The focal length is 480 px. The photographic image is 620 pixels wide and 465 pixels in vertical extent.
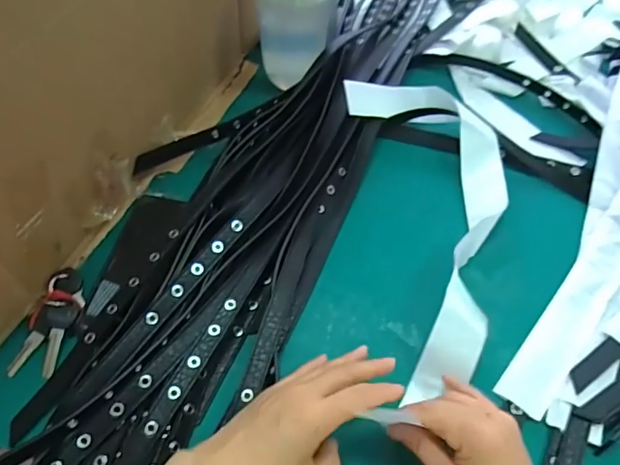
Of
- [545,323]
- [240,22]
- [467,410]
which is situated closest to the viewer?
[467,410]

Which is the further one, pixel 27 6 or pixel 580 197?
pixel 580 197

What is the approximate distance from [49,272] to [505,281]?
1.495 ft

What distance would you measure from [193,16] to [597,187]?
50.5 centimetres

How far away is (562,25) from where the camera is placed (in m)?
0.711

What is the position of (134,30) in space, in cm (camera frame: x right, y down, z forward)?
(-17.7, -20.4, 48.6)

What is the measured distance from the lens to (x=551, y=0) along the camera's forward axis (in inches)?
29.56

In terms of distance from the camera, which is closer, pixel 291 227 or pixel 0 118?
pixel 0 118

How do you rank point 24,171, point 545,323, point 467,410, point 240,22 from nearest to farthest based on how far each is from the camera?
point 467,410, point 24,171, point 545,323, point 240,22

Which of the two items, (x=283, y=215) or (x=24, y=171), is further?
(x=283, y=215)

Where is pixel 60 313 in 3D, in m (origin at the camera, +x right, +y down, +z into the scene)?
(-0.229, 0.074, 0.442)

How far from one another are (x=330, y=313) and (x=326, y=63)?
324 mm

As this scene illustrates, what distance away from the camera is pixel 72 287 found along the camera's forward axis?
0.466 meters

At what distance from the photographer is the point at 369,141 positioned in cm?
57.0

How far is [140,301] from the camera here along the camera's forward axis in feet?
1.427

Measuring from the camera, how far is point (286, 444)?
0.327m

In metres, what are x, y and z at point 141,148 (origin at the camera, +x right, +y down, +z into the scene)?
(-0.185, -0.093, 0.529)

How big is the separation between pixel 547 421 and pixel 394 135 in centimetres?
35.3

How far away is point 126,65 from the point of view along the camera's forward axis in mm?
484

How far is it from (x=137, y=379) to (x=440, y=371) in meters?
0.257

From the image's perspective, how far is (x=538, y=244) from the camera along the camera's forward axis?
0.515 m

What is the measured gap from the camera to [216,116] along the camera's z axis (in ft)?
2.033

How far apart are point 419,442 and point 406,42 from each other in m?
0.525
